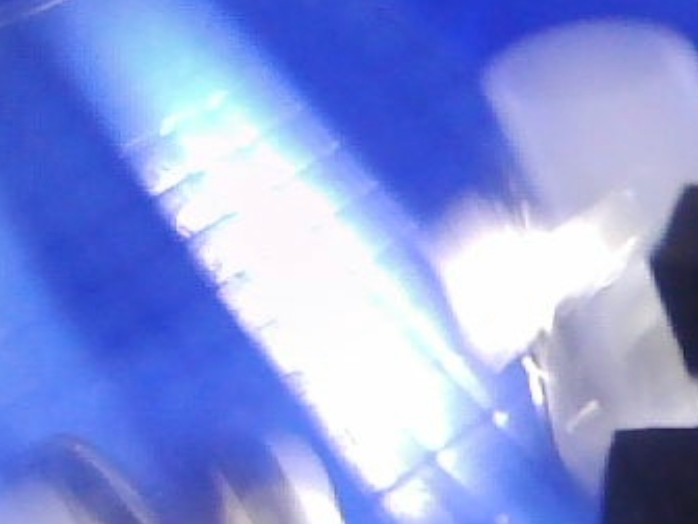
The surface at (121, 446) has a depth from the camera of 296 millimetres.
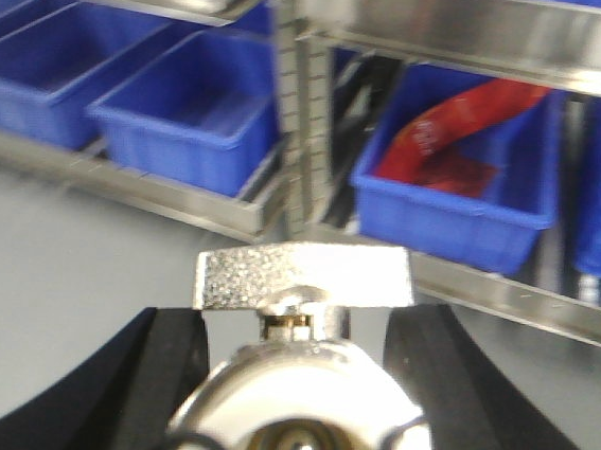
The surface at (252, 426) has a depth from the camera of 93 millimetres.
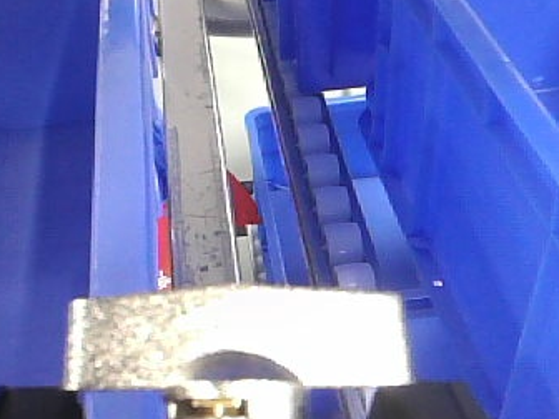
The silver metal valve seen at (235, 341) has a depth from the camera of 107 millimetres.
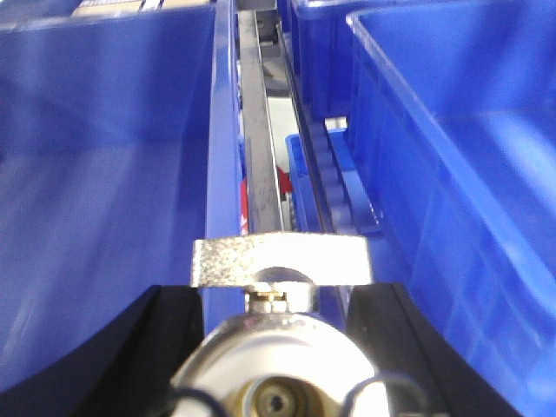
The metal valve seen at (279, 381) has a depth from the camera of 84 millimetres.
